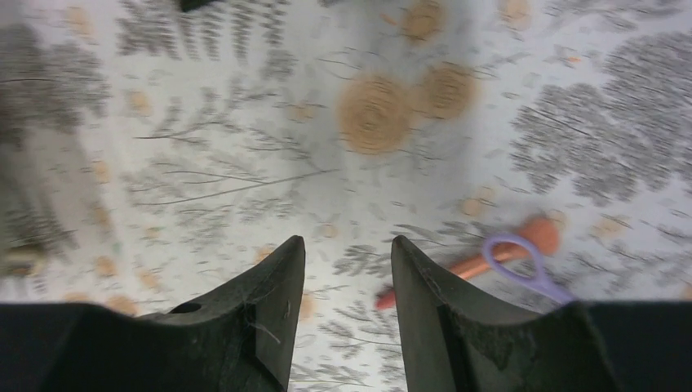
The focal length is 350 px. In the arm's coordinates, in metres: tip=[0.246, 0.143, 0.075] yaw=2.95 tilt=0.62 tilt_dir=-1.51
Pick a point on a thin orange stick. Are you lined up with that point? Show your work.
Thin orange stick: at (477, 263)
Where the gripper would land if lowered straight down: (369, 197)
Gap right in the picture ≈ 0.067 m
Gap up in the picture ≈ -0.037 m
Picture right, in the arm's axes = (cos(yaw), sin(yaw)) = (cos(2.95), sin(2.95)) = (-0.982, 0.190)
Picture up, in the arm's axes = (-sin(yaw), cos(yaw)) = (-0.190, -0.982)
Move = gap right × picture right + gap up × picture up = 0.067 × (-0.982, 0.190) + (-0.037) × (-0.190, -0.982) = (-0.059, 0.049) m
Target = tip + move = (0.246, 0.143) + (-0.059, 0.049) = (0.187, 0.192) m
Length of the move = √((-0.059)² + 0.049²) = 0.077 m
Lined up (within 0.02 m)? 0.077 ≥ 0.02, so no
